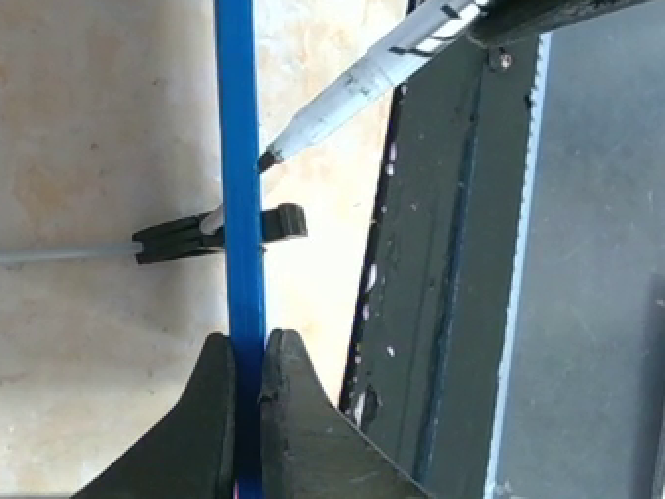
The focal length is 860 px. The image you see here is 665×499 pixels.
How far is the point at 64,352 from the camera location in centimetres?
30.7

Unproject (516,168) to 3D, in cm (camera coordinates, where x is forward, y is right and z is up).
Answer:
(52.9, 11.0, 4.9)

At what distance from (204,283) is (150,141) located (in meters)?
0.063

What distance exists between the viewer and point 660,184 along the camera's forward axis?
0.673 m

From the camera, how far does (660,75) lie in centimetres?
68.9

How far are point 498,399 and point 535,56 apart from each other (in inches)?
8.62

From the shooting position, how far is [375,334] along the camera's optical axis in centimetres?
43.3

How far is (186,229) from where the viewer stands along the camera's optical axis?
34.1cm

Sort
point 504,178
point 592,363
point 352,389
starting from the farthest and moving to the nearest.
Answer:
point 592,363, point 504,178, point 352,389

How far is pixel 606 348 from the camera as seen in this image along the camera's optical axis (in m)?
0.598

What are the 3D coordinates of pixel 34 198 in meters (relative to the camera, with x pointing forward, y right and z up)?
(0.302, -0.108, 0.019)

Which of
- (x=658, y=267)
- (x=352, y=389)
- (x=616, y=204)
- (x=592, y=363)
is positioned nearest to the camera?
(x=352, y=389)

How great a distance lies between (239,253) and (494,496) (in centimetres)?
39.5

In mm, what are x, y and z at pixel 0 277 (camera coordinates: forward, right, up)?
(291, -117, -10)

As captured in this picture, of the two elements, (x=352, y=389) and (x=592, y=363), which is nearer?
(x=352, y=389)

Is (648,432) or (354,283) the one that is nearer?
(354,283)

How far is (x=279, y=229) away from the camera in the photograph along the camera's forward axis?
353 millimetres

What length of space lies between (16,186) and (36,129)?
2.3 centimetres

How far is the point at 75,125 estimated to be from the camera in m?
0.316

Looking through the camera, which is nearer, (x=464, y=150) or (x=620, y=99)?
(x=464, y=150)

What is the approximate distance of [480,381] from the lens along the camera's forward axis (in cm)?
48.9

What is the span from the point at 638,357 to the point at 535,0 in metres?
0.509

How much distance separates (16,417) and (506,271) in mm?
312
